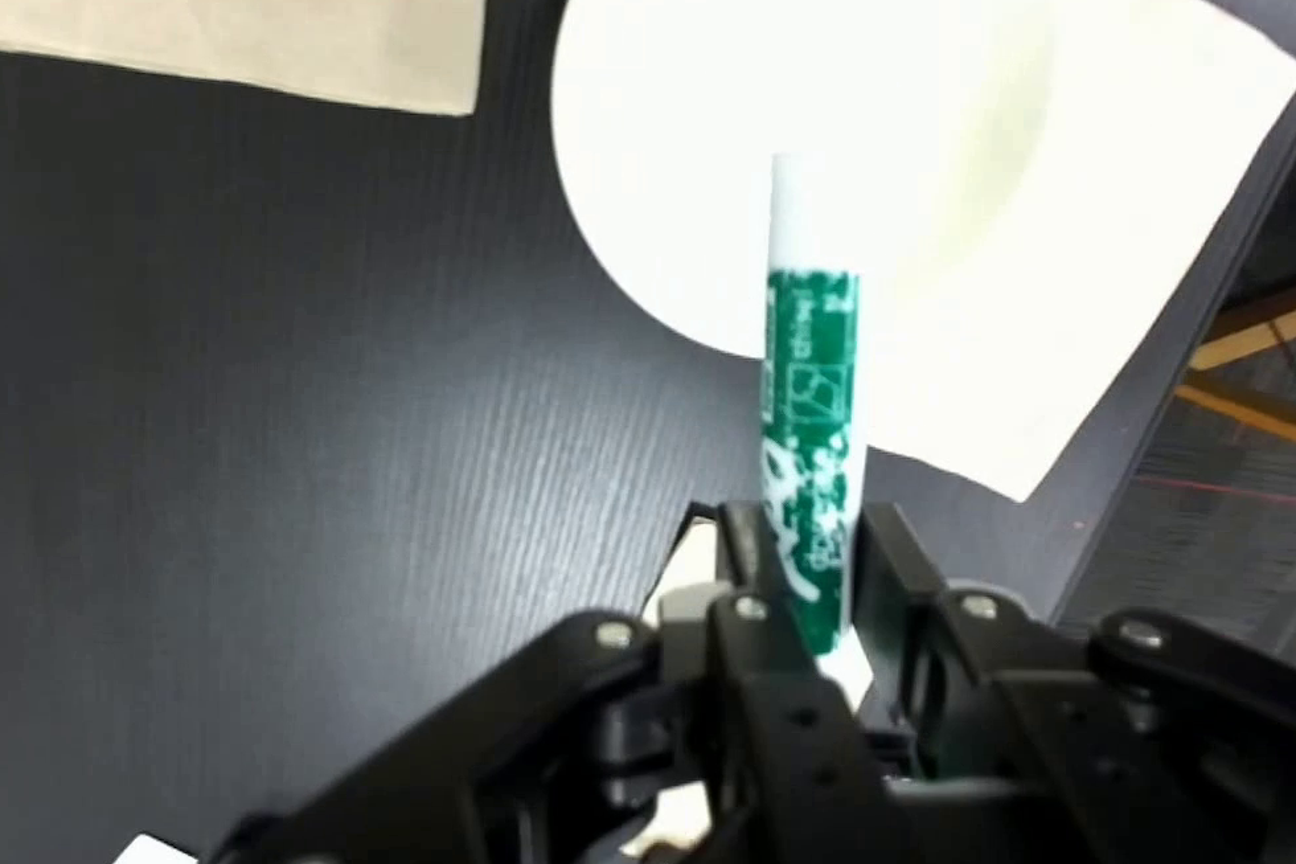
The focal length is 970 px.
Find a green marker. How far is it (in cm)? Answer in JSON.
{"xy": [812, 446], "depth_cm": 15.5}
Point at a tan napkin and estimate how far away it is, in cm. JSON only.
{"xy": [360, 43], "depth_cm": 26.7}
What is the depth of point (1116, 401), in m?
0.352
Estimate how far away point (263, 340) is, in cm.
30.6
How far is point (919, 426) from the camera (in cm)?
34.9
